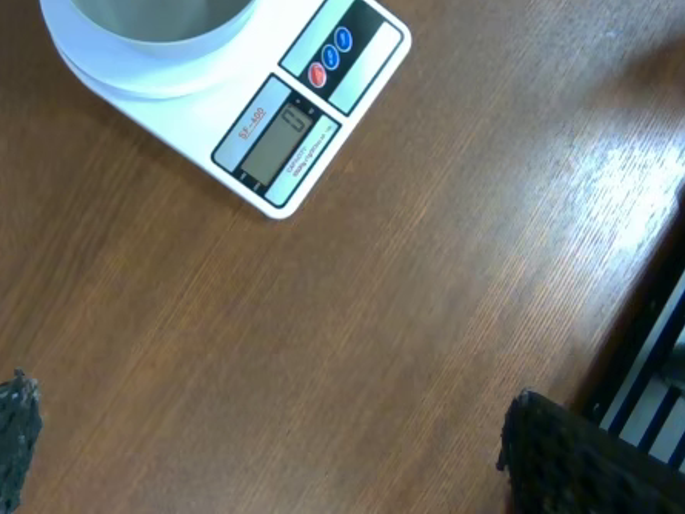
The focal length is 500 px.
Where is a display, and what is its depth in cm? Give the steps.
Position in the image: (290, 126)
Endpoints: (253, 176), (300, 111)
Span in the image = √((300 − 253)² + (176 − 111)²) = 80 px
Actual span ≈ 5.1 cm
Depth = focal length × actual span ÷ span in the image = 500 × 5.1 ÷ 80 = 31.9 cm
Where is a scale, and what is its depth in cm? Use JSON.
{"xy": [256, 106], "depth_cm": 31.2}
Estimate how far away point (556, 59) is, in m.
0.34
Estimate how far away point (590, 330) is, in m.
0.33
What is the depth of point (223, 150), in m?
0.31
